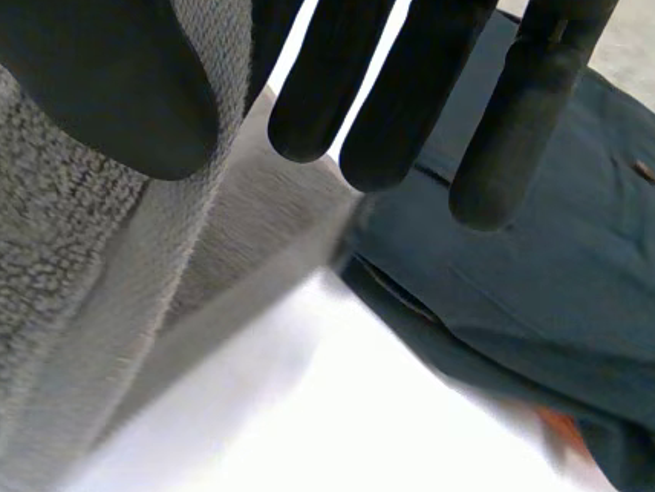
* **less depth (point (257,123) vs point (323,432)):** Point (323,432)
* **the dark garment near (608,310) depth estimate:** 26 centimeters
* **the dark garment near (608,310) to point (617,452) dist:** 7 centimeters
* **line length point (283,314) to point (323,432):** 5 centimeters
